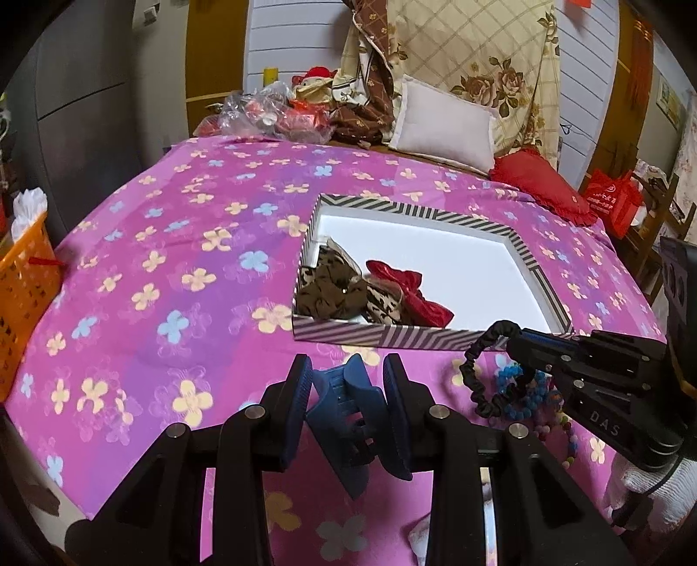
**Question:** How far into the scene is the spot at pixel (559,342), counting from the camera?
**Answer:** approx. 14.1 cm

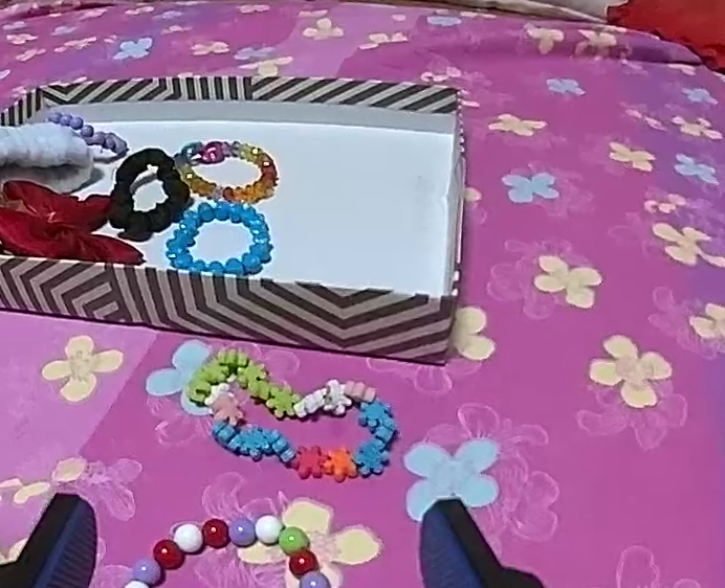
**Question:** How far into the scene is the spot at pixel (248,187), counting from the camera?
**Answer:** approx. 36.7 cm

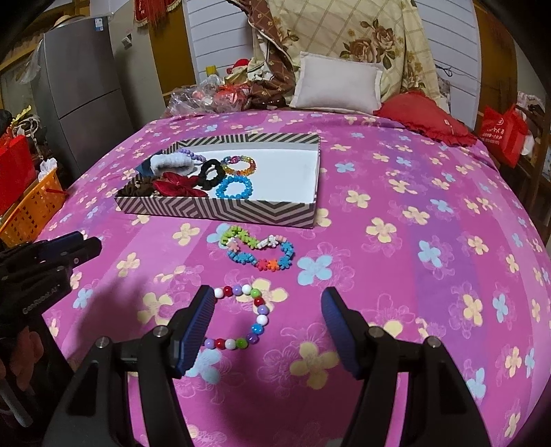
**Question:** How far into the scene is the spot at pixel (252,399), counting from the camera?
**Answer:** approx. 12.5 cm

